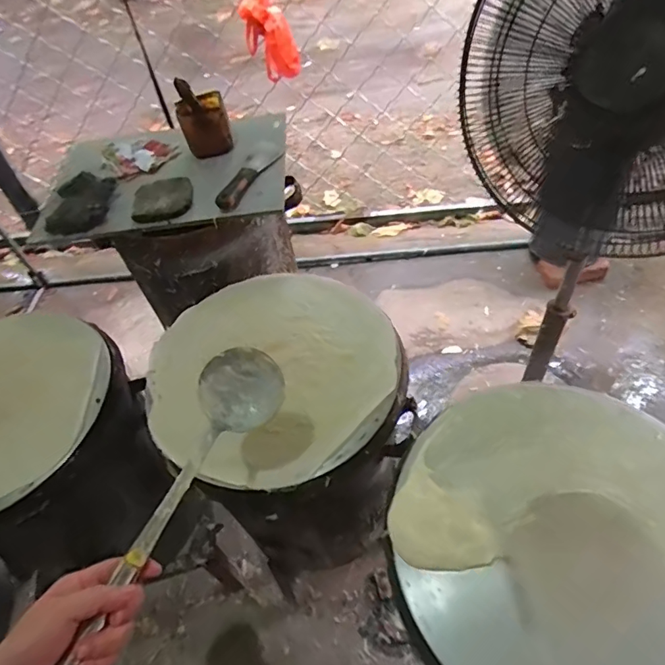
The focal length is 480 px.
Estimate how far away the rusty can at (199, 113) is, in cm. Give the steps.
Opposite edges: (178, 78), (204, 159)
True size ≈ 17.5 cm
Size in the image = √((204 − 178)² + (159 − 78)²) = 85 px
Distance from the camera = focal length × true size / size in the image = 480 × 17.5 / 85 = 98.8 cm
